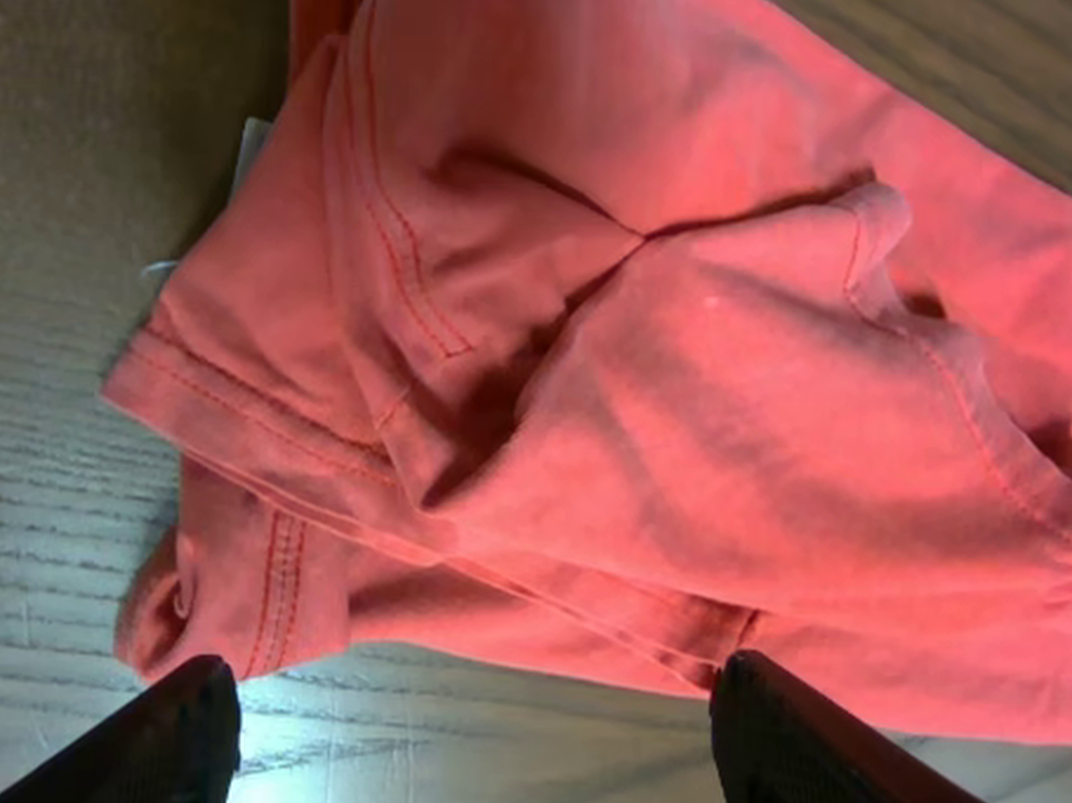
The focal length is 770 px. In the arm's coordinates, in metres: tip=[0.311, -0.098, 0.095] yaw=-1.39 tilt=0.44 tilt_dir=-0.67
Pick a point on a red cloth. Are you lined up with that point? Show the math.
Red cloth: at (646, 370)
Where the gripper would land: (348, 507)
Offset right in the image: about 0.072 m
Offset up in the image: about 0.029 m
Image right, in the arm's axes = (cos(yaw), sin(yaw)) = (cos(-1.39), sin(-1.39)) = (0.180, -0.984)
Image up, in the arm's axes = (-sin(yaw), cos(yaw)) = (0.984, 0.180)
Move = offset right * image right + offset up * image up = 0.072 * (0.180, -0.984) + 0.029 * (0.984, 0.180) = (0.041, -0.066) m
Target = tip + move = (0.311, -0.098) + (0.041, -0.066) = (0.352, -0.164) m
Distance to move = sqrt(0.041^2 + (-0.066)^2) = 0.078 m
Lined up (within 0.02 m)? 0.078 >= 0.02, so no
